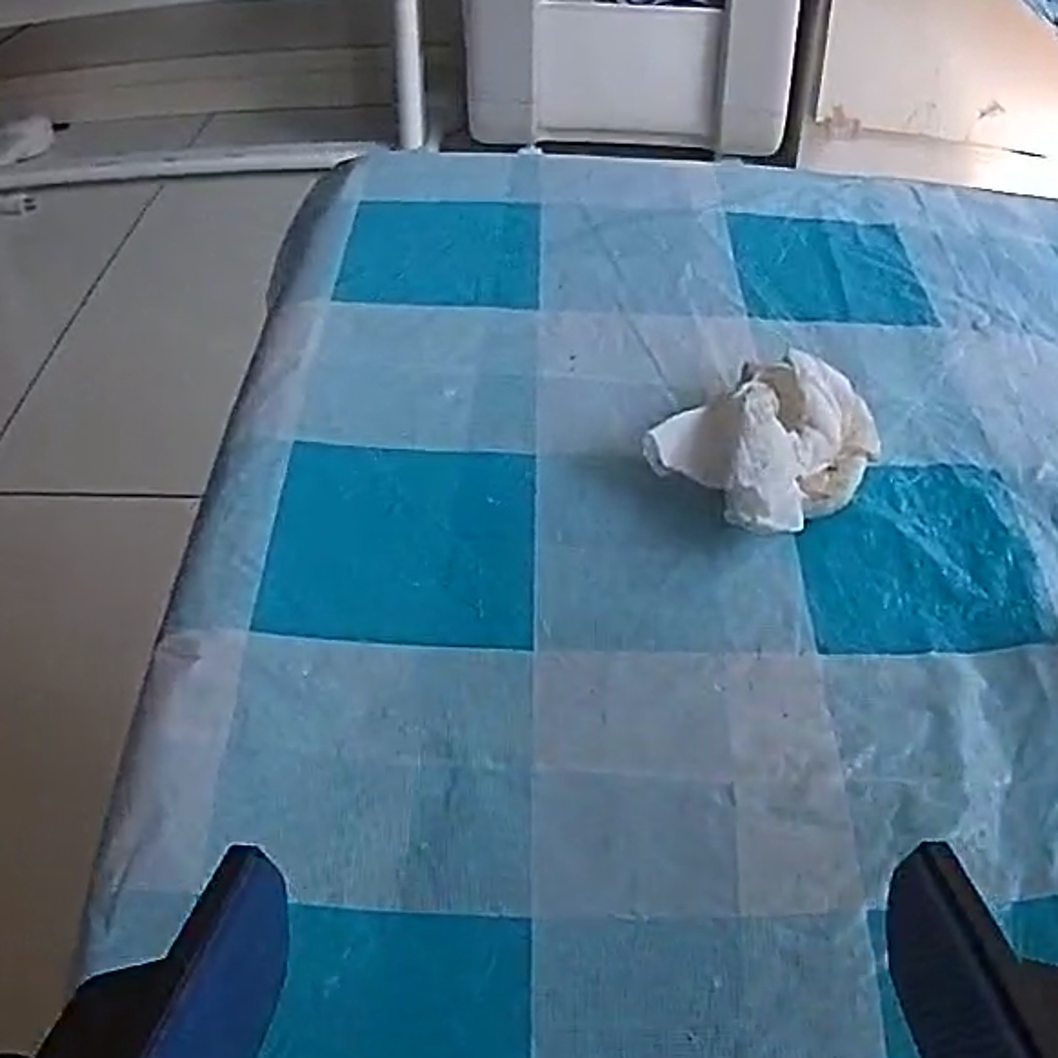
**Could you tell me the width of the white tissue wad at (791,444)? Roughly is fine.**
3 cm

